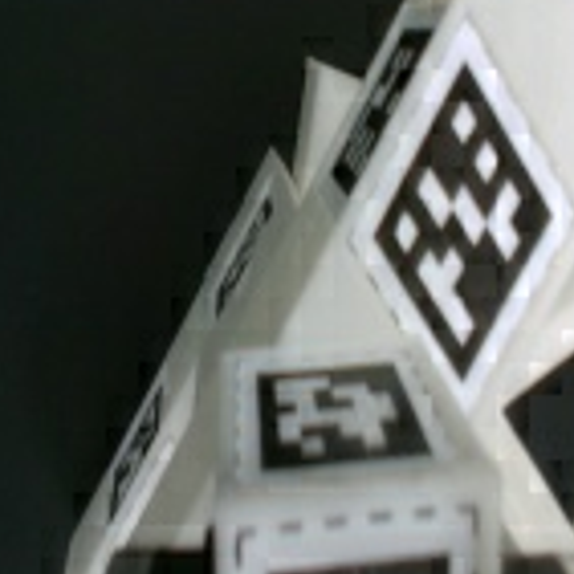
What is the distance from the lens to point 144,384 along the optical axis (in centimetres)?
19.8

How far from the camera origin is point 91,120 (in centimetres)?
18.7

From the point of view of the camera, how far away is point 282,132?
0.191 metres

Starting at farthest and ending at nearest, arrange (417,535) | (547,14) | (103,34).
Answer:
(103,34) → (547,14) → (417,535)

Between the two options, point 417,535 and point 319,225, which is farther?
point 319,225

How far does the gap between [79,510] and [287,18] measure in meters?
0.106

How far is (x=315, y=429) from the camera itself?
0.072m

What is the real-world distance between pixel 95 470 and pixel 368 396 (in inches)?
5.60

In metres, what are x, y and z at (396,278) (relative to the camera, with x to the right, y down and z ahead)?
(0.016, -0.001, 0.096)

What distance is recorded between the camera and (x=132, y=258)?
19.3 centimetres

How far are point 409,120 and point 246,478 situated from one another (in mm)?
43

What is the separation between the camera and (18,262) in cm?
19.1

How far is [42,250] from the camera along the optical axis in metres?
0.191

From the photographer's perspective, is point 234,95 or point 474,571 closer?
point 474,571

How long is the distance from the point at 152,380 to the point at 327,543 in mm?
142

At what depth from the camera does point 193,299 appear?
19.6cm

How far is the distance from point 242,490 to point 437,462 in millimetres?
20

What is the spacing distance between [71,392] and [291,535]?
0.149 metres

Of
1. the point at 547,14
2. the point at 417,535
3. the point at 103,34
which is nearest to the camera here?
the point at 417,535

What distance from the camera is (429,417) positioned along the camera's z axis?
0.074m

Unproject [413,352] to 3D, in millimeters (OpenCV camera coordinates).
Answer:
(18, 5, 89)

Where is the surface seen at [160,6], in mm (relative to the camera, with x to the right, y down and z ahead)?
(-36, -45, 184)
